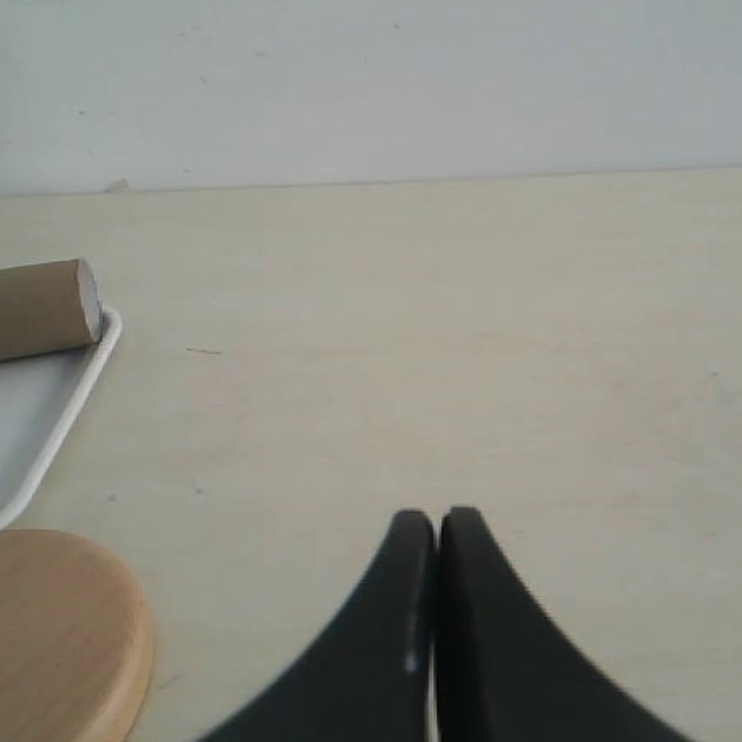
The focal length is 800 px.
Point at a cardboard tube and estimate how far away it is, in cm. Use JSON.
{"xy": [33, 309], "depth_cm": 43.8}
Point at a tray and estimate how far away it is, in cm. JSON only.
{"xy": [0, 418], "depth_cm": 41.6}
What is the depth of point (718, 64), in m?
0.61
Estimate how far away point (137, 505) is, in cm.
36.2
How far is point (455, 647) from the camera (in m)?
0.09
